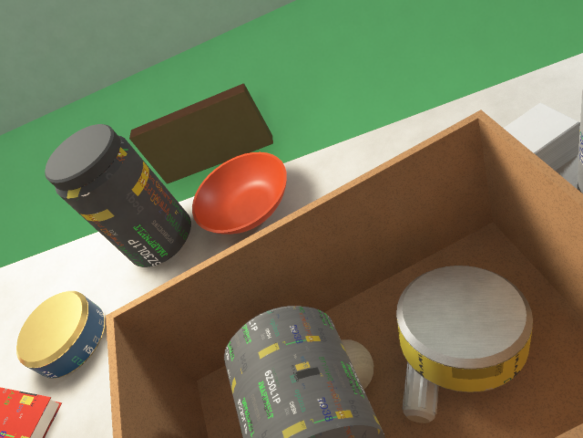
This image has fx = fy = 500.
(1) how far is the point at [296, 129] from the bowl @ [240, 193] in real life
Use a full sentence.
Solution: Measured point to point, the bowl @ [240, 193] and the point at [296, 129] are 65.8 inches apart.
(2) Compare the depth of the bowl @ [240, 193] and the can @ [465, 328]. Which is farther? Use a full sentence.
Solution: Of the bowl @ [240, 193] and the can @ [465, 328], the camera is farther from the bowl.
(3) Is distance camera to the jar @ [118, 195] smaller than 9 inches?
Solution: No
